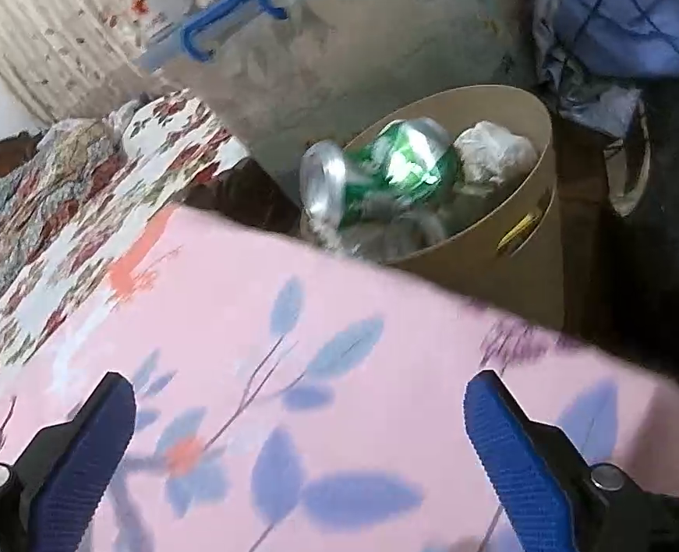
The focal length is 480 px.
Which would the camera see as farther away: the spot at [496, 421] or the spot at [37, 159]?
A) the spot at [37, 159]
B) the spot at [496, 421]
A)

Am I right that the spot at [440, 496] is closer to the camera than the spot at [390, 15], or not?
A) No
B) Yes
B)

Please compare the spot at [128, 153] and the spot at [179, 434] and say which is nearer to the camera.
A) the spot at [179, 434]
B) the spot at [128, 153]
A)

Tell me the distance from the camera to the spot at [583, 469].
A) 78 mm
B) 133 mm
A)

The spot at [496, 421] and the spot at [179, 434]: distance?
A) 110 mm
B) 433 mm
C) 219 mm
C)

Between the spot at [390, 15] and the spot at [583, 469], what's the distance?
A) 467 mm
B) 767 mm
A)

